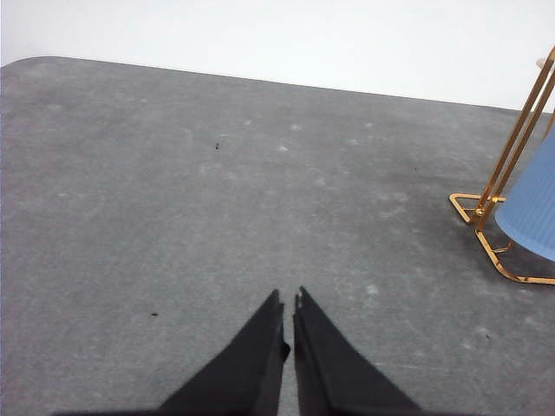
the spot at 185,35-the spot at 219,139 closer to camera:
the spot at 219,139
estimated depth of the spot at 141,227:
12.6 inches
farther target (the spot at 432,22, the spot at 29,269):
the spot at 432,22
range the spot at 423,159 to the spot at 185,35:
17.3 inches
